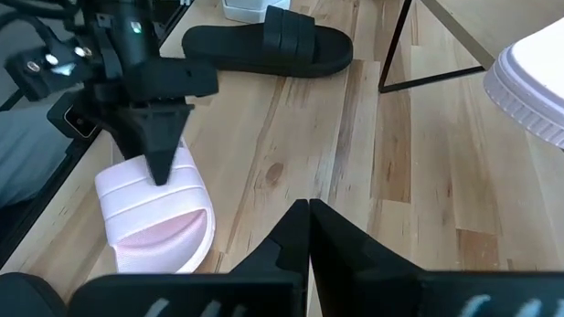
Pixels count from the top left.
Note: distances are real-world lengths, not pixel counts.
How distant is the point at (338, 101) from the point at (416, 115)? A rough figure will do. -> 102mm
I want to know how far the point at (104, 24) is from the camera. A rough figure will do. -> 189mm
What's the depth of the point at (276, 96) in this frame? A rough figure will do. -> 417mm
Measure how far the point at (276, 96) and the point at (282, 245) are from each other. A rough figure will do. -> 363mm
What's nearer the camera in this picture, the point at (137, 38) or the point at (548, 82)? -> the point at (548, 82)
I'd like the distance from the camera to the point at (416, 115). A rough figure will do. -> 381mm
